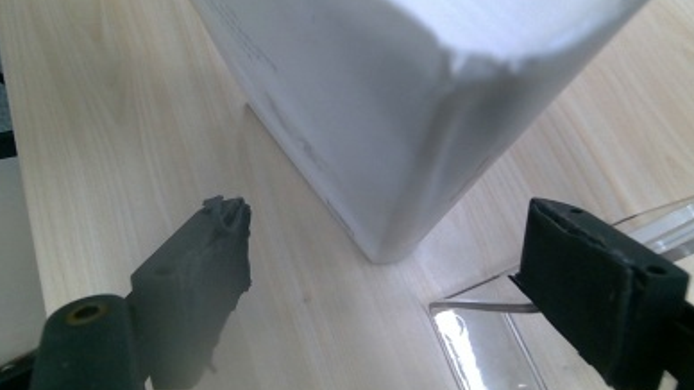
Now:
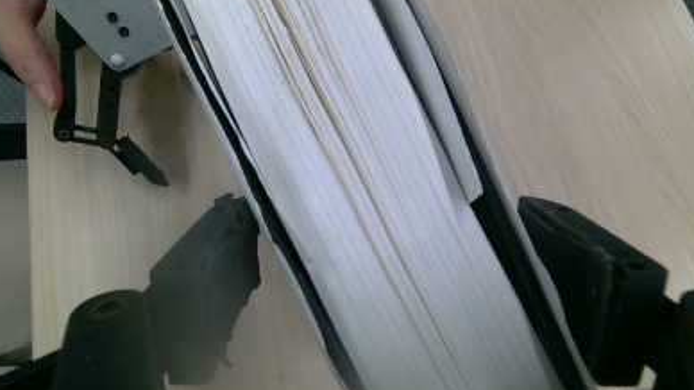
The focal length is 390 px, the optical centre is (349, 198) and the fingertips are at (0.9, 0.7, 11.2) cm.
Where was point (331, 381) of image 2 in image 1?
[363, 290]
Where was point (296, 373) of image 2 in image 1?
[321, 292]
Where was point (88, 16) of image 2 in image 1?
out of view
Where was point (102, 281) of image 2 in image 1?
[112, 262]
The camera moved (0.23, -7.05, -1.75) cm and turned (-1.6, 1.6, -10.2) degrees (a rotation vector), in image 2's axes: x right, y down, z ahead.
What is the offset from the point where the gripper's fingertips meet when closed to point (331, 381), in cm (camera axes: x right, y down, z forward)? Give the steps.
In image 1: (363, 290)
Lens distortion: small
Corrected for the turn = (363, 290) rotated by (1.6, -1.6, 10.2) degrees = (337, 279)
Parallax in y = 279 - 381 = -102 px
Pixels from centre = 279 - 198 = 81 px
Depth = (focal length × move down - pixels from centre × move ahead) / parallax = (390 × (-7.05) - 81 × (-1.75)) / (-102) = (-2749.5 - (-141.75)) / (-102) = -2607.75 / (-102) = 25.6 cm
Right of the camera ≈ -1.2 cm
Down from the camera ≈ 12.2 cm
From the fingertips = (right, down, depth) - fingertips = (-1.2, 12.2, 25.6) - (0.9, 0.7, 11.2) = (-2.1, 11.5, 14.4) cm
Between the fingers? no
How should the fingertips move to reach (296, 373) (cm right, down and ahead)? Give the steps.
In image 1: (321, 292)
Lens distortion: small
Corrected for the turn = (321, 292) rotated by (1.6, -1.6, 10.2) degrees = (295, 273)
Parallax in y = 273 - 373 = -100 px
Pixels from centre = 273 - 198 = 75 px
Depth = (focal length × move down - pixels from centre × move ahead) / parallax = (390 × (-7.05) - 75 × (-1.75)) / (-100) = (-2749.5 - (-131.25)) / (-100) = -2618.25 / (-100) = 26.2 cm
Right of the camera = (x - centre x) × depth / focal length = (296 - 349) × 26.2 / 390 = -3.6 cm
Down from the camera = (y - centre y) × depth / focal length = (373 - 198) × 26.2 / 390 = 11.8 cm
From the fingertips = (right, down, depth) - fingertips = (-3.6, 11.8, 26.2) - (0.9, 0.7, 11.2) = (-4.5, 11.1, 15.0) cm
Between the fingers? no
